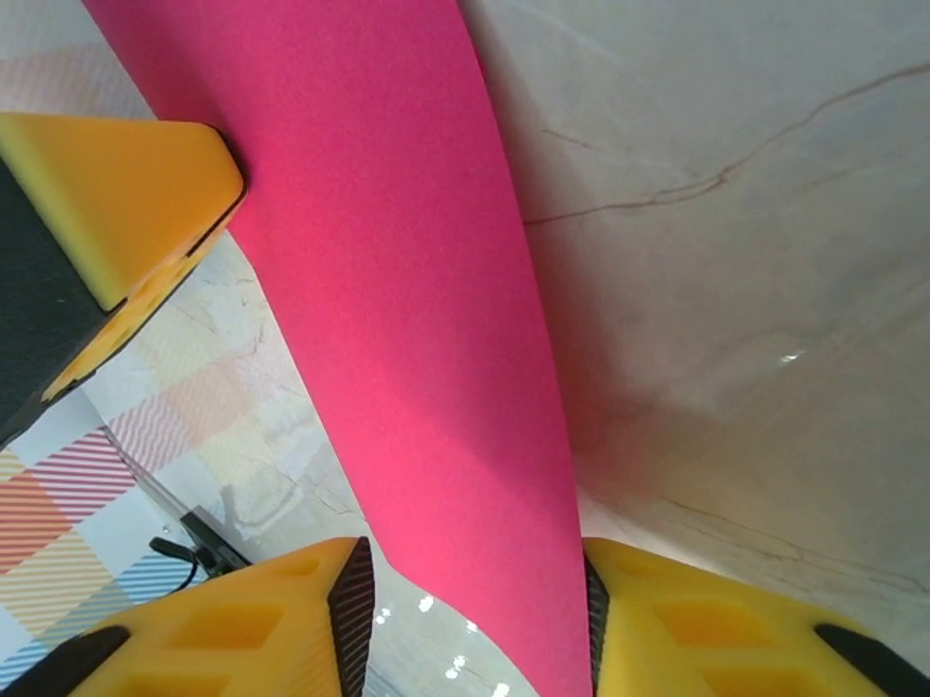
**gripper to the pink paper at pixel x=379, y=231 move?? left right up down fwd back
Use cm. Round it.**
1 left, 5 up, 3 forward

